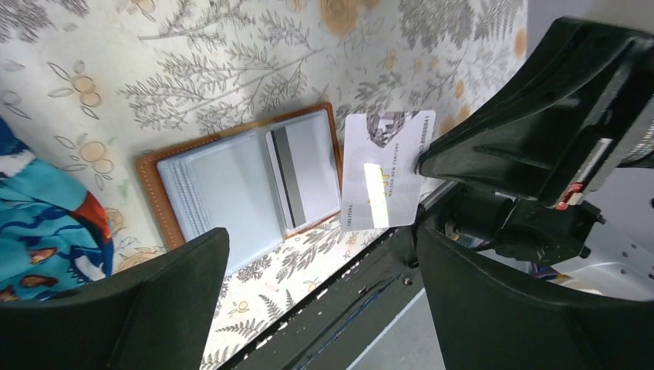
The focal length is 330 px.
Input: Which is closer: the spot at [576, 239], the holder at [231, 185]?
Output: the holder at [231, 185]
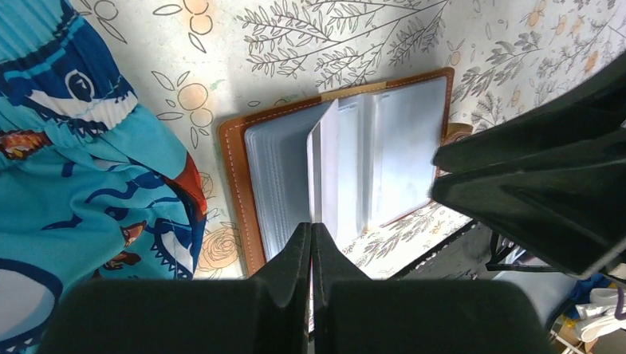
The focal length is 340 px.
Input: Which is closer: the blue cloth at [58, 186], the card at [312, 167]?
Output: the blue cloth
